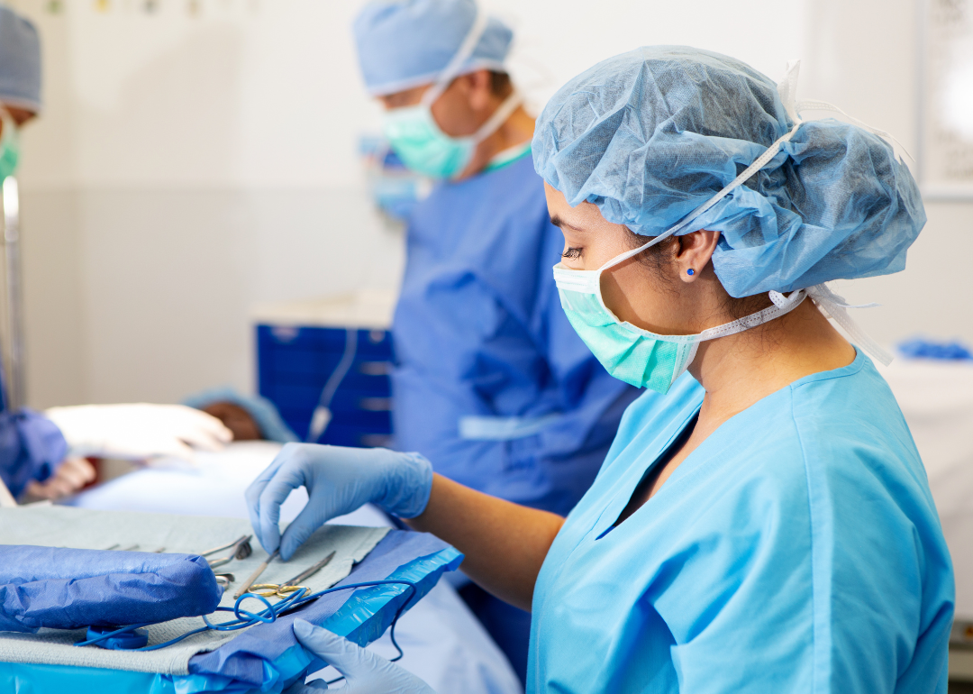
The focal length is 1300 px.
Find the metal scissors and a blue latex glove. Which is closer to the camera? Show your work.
Metal scissors: at (291, 583), depth ≈ 109.8 cm
Blue latex glove: at (333, 488), depth ≈ 122.9 cm
Comparison: 109.8 < 122.9
Closer: metal scissors
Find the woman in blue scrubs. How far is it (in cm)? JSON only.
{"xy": [730, 441], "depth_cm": 108.0}
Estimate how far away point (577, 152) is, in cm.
110.5
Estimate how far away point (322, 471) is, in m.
1.235
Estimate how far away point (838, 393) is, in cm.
105.0
